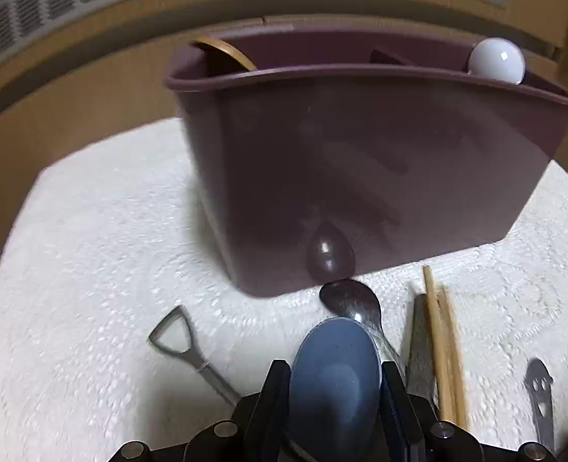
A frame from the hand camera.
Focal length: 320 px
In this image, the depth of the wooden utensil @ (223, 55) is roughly 0.11m.
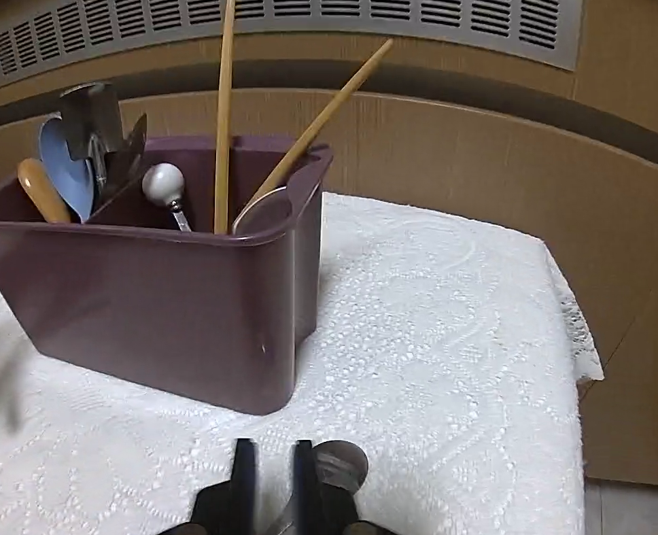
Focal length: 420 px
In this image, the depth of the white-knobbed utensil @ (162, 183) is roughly 0.20m.
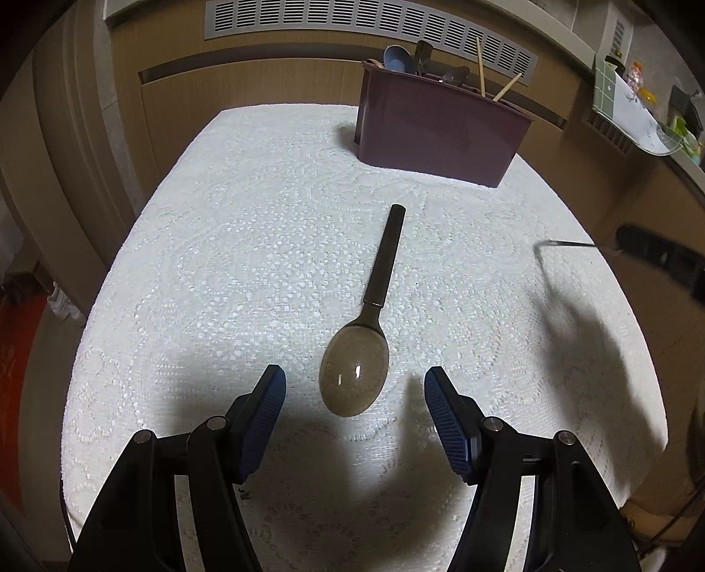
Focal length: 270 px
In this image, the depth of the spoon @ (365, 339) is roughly 0.14m.
